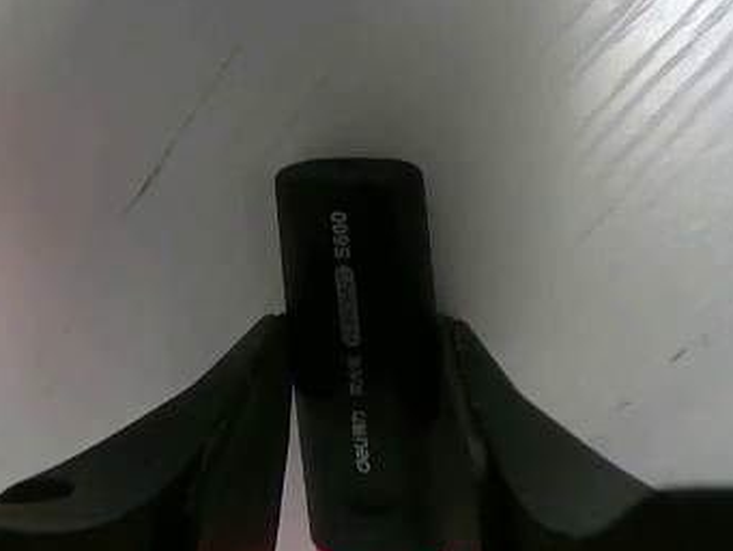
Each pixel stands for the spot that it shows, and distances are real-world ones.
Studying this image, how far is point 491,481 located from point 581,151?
69mm

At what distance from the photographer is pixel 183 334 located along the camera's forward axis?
16.0 cm

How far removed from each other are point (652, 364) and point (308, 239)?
6.4 centimetres

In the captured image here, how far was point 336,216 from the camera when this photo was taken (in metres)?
0.131

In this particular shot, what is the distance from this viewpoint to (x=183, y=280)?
0.508 ft

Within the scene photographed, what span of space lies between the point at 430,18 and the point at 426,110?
14 millimetres

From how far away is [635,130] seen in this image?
0.422 ft

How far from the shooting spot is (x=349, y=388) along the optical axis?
0.139 m

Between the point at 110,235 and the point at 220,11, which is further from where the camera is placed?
the point at 110,235

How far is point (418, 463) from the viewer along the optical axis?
143mm

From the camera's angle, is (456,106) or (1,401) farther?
(1,401)

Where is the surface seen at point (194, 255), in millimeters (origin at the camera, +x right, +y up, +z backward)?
(-31, 4, -152)

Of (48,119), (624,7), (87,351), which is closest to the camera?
(624,7)

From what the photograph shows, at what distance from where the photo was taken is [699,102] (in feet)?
0.410

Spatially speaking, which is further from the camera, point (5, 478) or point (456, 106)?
point (5, 478)

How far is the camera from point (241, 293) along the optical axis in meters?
0.154

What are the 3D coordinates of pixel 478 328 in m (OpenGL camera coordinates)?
(0.020, -0.009, -0.149)

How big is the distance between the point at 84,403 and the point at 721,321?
0.399 ft

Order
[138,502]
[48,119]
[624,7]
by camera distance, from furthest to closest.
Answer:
[48,119] > [624,7] > [138,502]

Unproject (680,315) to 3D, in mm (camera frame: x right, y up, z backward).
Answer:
(53, -7, -141)

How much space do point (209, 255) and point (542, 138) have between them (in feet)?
0.203

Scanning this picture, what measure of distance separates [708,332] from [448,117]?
0.058 meters

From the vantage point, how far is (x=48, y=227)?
155mm
